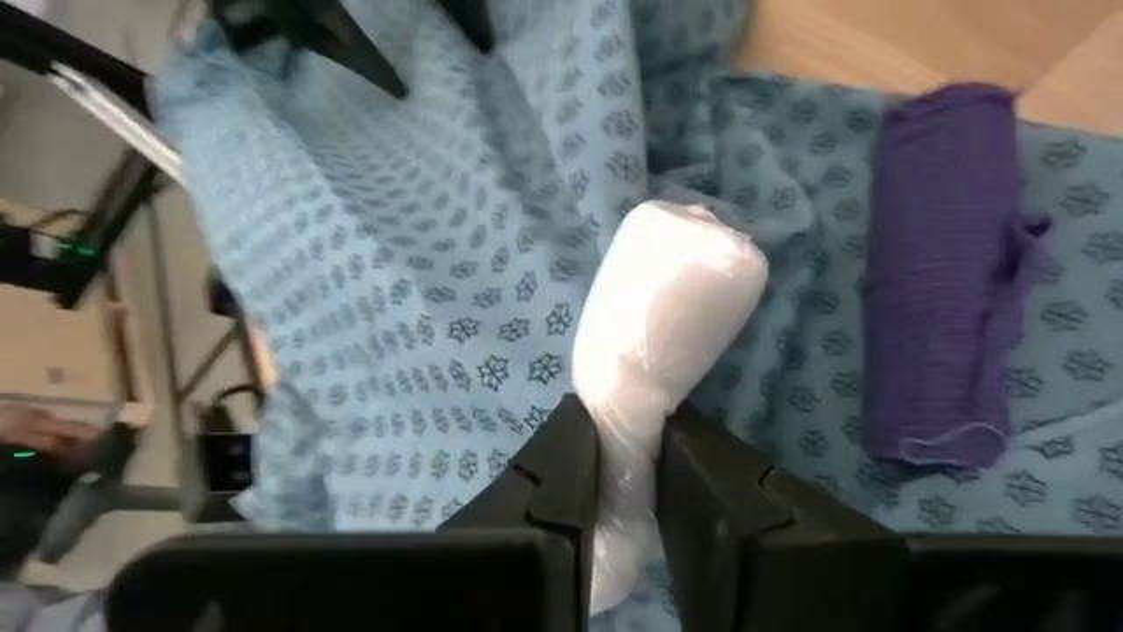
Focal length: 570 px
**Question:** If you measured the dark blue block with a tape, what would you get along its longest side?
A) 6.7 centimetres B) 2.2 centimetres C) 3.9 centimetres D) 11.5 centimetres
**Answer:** D

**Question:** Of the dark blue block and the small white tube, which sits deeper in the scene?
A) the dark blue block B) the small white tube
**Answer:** A

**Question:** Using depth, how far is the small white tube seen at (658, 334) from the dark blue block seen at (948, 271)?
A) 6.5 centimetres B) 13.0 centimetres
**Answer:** B

